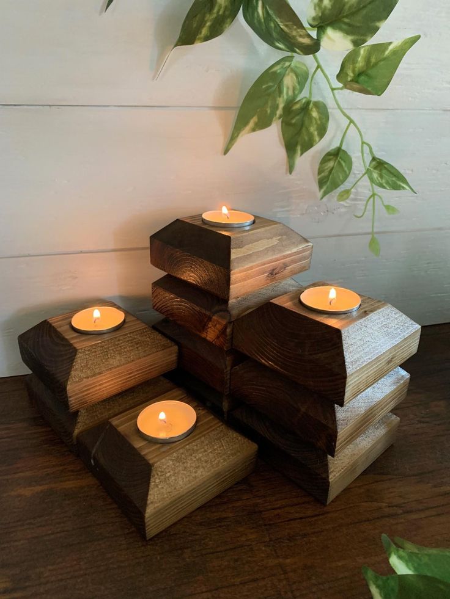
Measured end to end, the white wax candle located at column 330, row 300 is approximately 4.0 centimeters.
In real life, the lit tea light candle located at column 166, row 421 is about 3.8 centimeters long.
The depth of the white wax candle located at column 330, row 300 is 45.3 centimeters.
